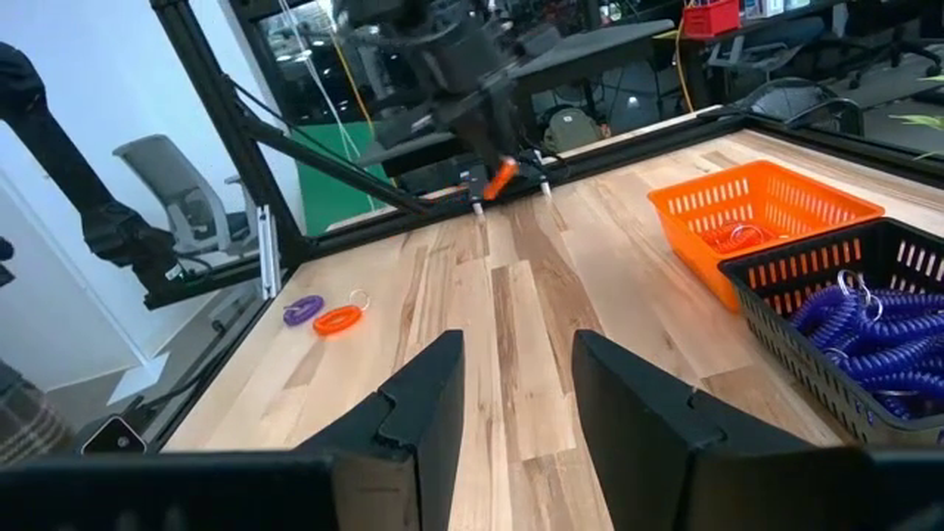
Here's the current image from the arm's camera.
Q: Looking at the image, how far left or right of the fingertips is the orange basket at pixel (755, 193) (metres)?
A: right 0.245 meters
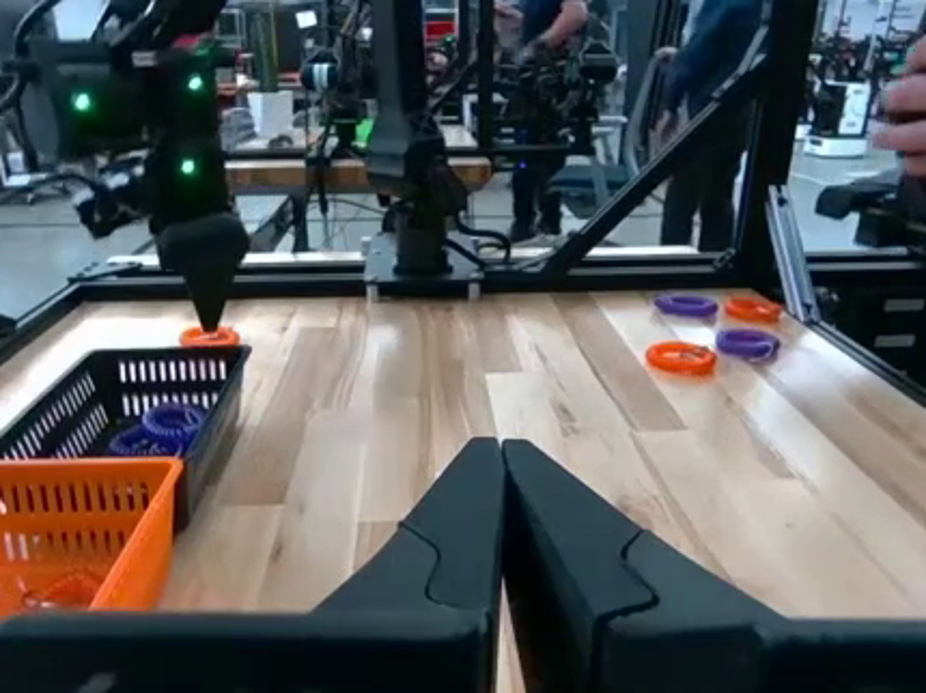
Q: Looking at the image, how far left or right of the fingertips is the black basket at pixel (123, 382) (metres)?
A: left 0.238 meters
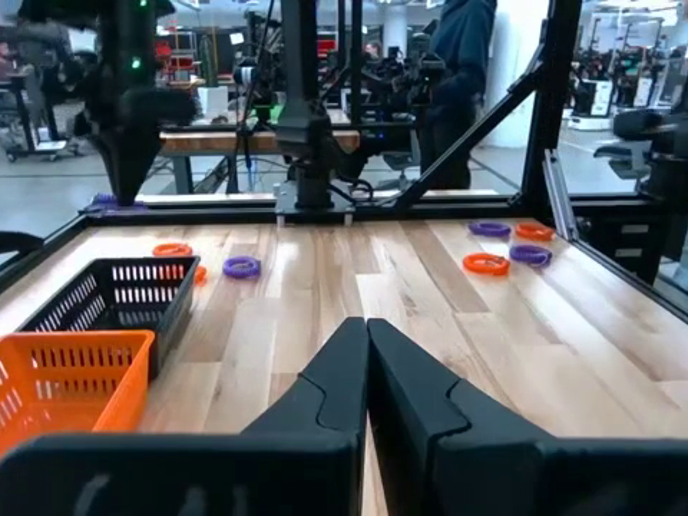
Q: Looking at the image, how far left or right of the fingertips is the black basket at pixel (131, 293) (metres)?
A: left 0.223 meters
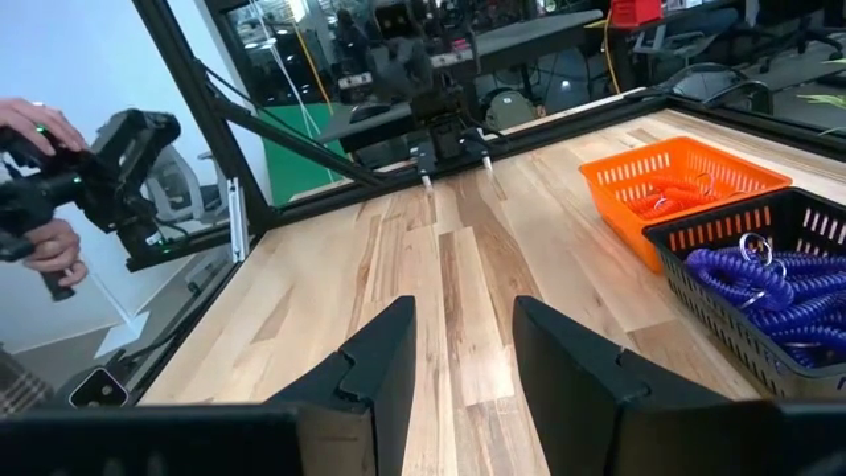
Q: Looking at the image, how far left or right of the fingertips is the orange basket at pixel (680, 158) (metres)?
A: right 0.244 meters
